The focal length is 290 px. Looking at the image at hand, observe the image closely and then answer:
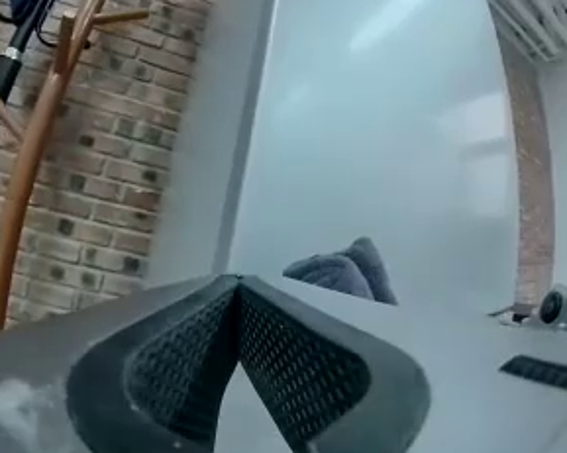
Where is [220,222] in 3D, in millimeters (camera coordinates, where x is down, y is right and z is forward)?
(-2, -48, 230)

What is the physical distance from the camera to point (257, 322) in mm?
110

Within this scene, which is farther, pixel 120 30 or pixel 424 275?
pixel 120 30

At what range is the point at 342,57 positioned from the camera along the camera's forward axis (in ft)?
0.816

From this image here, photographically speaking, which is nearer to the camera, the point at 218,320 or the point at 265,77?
the point at 218,320

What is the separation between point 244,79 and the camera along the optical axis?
24.3 cm

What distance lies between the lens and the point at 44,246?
2.006ft

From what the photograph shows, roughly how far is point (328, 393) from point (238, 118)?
212mm

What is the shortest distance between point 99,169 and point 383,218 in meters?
0.687

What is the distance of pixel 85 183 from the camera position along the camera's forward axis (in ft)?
2.121

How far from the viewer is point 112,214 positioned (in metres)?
0.689

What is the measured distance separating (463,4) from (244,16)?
412mm

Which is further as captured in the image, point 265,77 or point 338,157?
point 338,157

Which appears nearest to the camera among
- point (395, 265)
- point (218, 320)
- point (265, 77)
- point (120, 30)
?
point (218, 320)

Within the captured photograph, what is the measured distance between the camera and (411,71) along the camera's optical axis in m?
0.300

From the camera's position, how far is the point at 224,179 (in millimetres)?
241

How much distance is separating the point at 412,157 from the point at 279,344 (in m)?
0.258

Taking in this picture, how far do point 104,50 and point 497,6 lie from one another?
8.485ft

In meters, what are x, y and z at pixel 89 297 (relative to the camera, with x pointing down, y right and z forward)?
(0.205, -0.473, 0.676)

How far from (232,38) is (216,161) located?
0.625 feet

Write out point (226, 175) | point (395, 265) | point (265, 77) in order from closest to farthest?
1. point (265, 77)
2. point (226, 175)
3. point (395, 265)

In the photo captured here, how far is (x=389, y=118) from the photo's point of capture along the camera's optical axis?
0.278 m

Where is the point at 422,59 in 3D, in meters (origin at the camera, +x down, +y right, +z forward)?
(-0.190, 0.178, 0.314)
